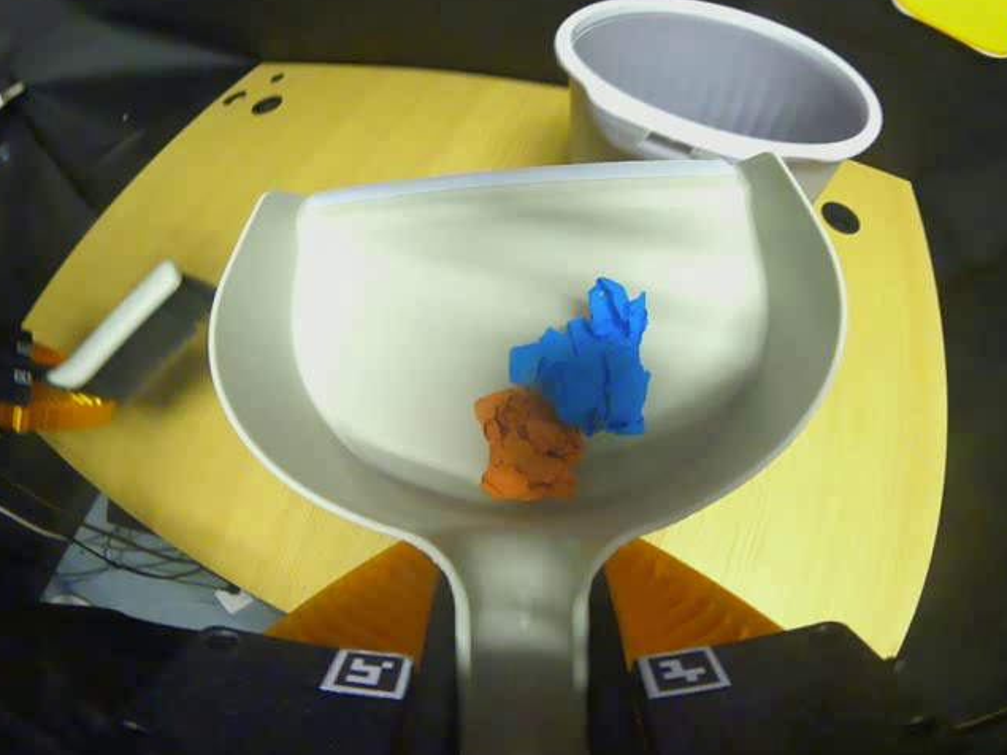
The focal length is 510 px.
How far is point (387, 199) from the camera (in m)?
0.191
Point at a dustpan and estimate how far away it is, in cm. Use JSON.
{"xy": [394, 279], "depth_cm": 18.4}
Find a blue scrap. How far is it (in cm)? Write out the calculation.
Location: (584, 367)
Opposite edges: (509, 356), (639, 356)
Span in pixels = 639 − 509 = 130 px
Actual span ≈ 4.2 cm
Depth = focal length × actual span ÷ span in pixels = 510 × 4.2 ÷ 130 = 16.5 cm
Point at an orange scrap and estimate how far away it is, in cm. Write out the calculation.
Location: (535, 446)
Opposite edges: (490, 447), (583, 439)
Span in pixels = √((583 − 490)² + (447 − 439)²) = 93 px
Actual span ≈ 2.9 cm
Depth = focal length × actual span ÷ span in pixels = 510 × 2.9 ÷ 93 = 15.9 cm
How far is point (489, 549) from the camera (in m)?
0.111
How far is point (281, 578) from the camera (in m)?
0.332
